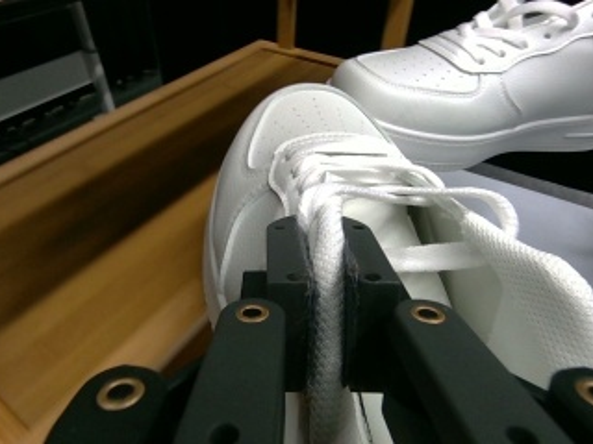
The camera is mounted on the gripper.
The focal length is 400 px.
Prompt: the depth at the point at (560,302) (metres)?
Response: 0.083

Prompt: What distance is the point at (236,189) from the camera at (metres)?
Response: 0.175

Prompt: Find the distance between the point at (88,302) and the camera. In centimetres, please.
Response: 22.5

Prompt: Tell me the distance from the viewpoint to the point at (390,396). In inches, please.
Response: 3.1

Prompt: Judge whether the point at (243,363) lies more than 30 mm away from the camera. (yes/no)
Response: Yes.

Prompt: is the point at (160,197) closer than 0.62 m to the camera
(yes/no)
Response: Yes.

